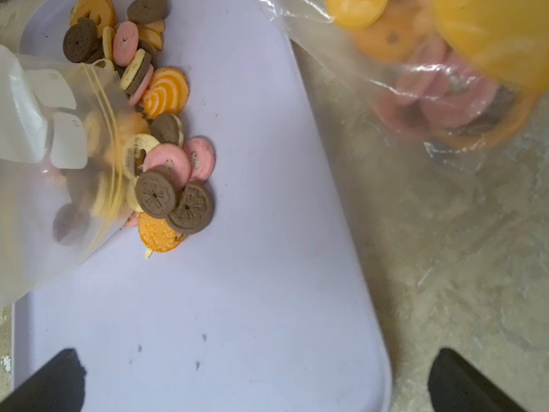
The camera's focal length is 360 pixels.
How far left or right of the fingertips is the tray near (216, 372), in m?
=> left 0.022 meters
How much approach distance remains between the fingertips and the tray near (216, 372), in m?
=> 0.067 meters
